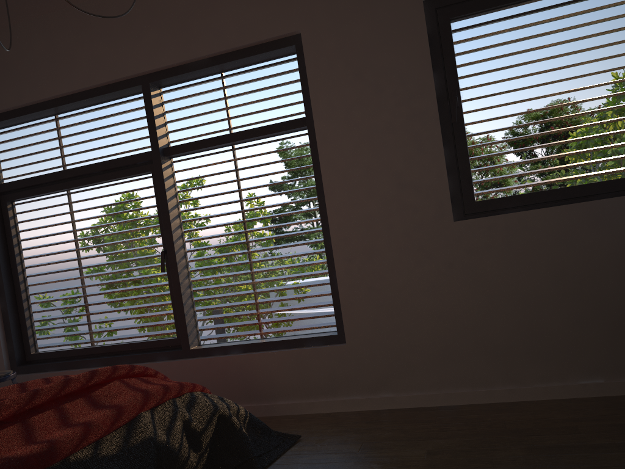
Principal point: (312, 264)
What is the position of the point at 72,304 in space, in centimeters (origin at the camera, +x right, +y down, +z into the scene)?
(-181, 30, 407)

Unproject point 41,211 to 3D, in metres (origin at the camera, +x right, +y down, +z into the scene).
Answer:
(-2.05, -0.40, 4.09)

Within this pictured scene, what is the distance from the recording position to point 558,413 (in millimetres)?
2788

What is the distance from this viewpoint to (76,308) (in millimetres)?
4059

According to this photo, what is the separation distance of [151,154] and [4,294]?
1599mm

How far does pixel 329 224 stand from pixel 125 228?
1.57 meters

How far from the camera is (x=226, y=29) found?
3.41 meters

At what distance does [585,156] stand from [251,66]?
2112mm

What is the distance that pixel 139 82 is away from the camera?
3.65 m

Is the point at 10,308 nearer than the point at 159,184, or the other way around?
the point at 159,184

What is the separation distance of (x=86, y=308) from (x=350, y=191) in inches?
86.8

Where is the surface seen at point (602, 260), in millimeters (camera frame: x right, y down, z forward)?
(1565, -20, 2913)

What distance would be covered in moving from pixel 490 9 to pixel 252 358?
2.52m

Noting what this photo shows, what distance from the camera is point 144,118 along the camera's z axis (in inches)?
150

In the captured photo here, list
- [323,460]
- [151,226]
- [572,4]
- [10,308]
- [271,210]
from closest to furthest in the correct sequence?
1. [323,460]
2. [572,4]
3. [271,210]
4. [151,226]
5. [10,308]

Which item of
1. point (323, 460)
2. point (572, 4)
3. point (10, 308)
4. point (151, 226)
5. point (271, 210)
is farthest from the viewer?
point (10, 308)

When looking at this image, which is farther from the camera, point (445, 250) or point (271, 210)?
point (271, 210)

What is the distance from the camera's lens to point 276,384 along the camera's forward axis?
347cm

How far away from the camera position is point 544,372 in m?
3.03

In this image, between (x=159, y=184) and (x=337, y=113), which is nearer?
(x=337, y=113)

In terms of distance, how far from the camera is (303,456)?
2718 millimetres

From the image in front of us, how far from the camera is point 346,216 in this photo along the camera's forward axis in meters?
3.28

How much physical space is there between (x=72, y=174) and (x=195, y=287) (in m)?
1.23
